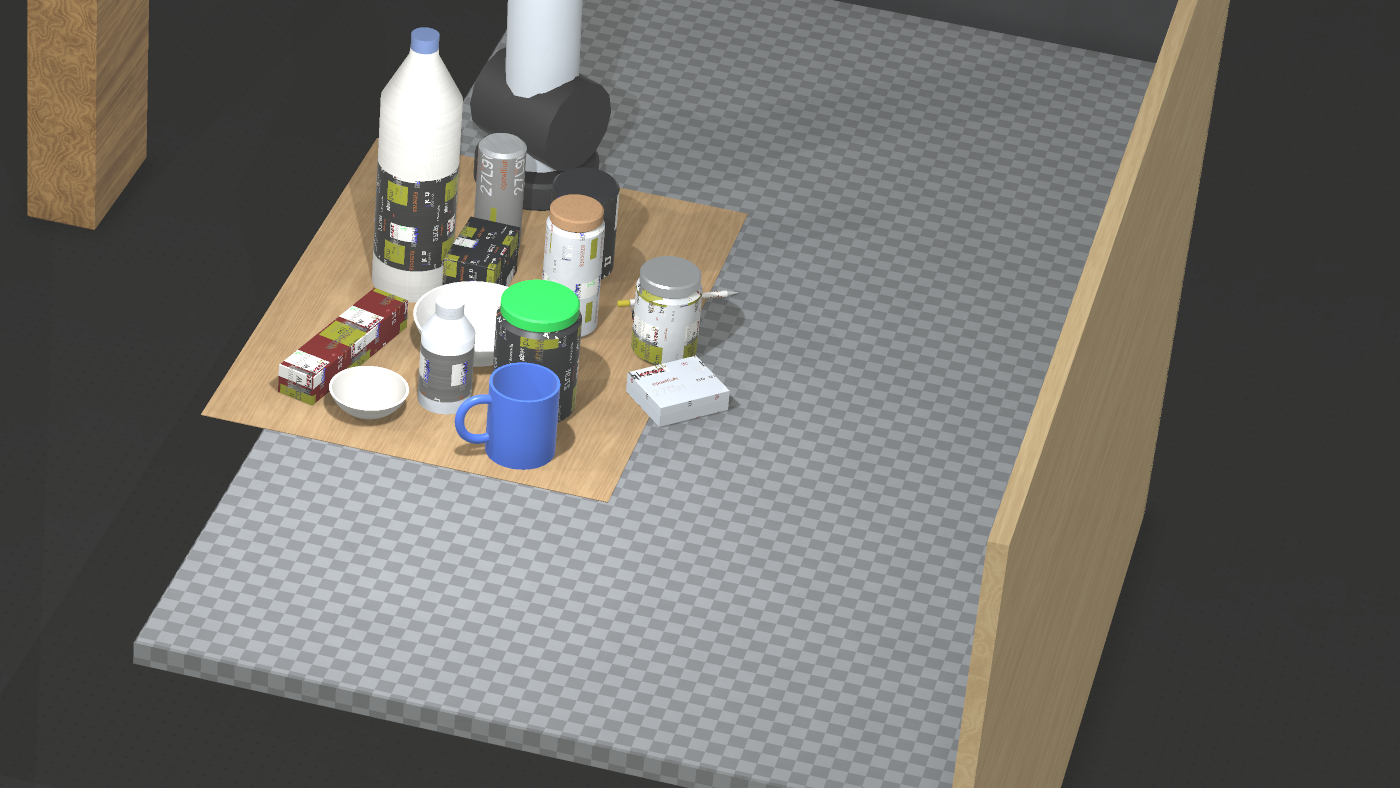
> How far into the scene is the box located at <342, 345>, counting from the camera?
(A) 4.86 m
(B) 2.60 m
A
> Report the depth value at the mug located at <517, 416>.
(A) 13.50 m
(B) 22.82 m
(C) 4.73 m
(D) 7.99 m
C
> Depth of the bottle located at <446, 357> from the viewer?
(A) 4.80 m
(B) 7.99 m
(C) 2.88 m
A
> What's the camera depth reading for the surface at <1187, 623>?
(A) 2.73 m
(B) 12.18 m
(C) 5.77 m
C
